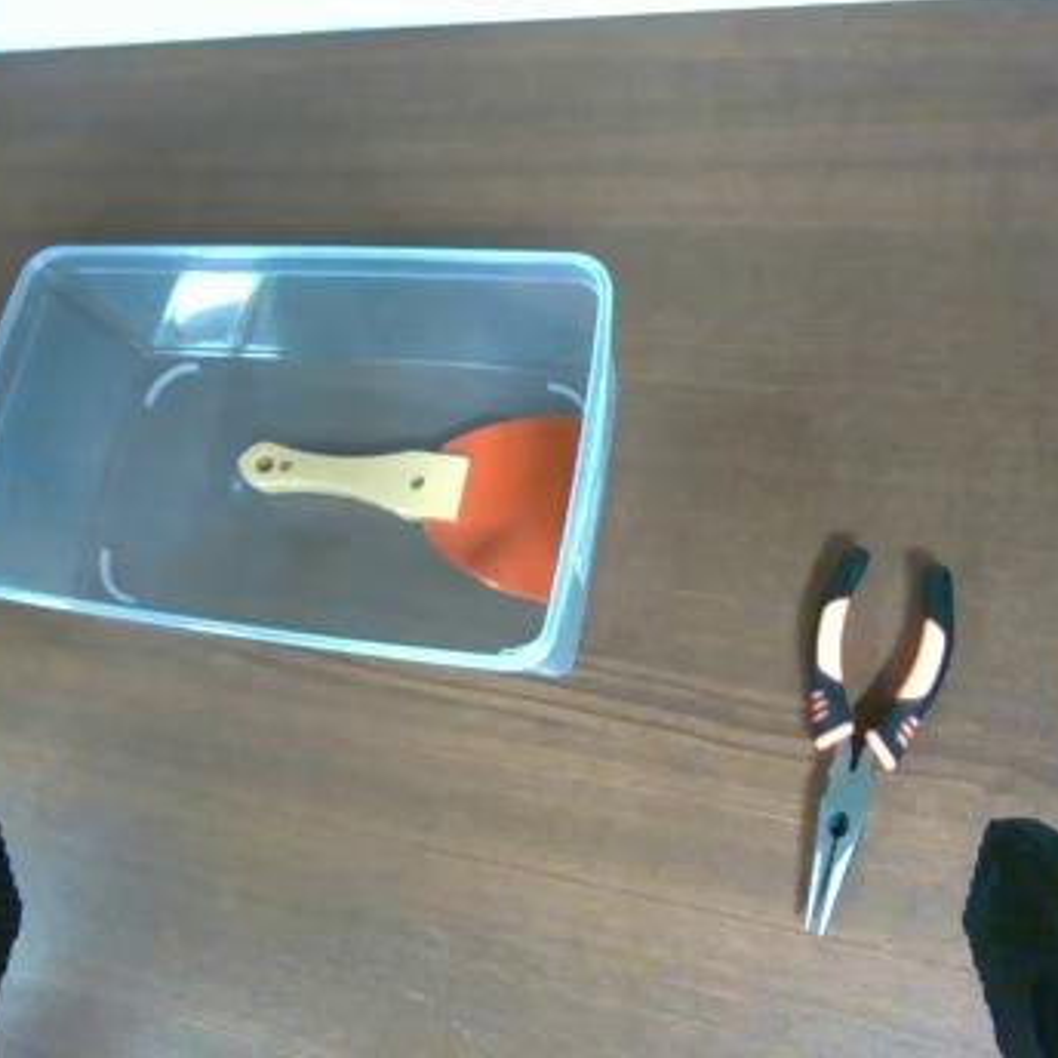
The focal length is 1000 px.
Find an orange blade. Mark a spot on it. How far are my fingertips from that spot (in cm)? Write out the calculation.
Where the fingertips would meet: pixel (487, 868), depth: about 9.5 cm
Orange blade: pixel (502, 536), depth: about 49.8 cm
Forward = object depth - fingertip depth = 49.8 - 9.5 = 40.3 cm
Right of the fingertips: about 0.7 cm
Down from the fingertips: about -1.8 cm
Distance = sqrt(forward^2 + right^2 + down^2) = sqrt(40.3^2 + 0.7^2 + (-1.8)^2) = 40.3 cm
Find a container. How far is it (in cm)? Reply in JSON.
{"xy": [179, 352], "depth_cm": 60.3}
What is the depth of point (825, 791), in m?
0.435
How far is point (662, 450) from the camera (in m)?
0.507
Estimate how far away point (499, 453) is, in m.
0.513
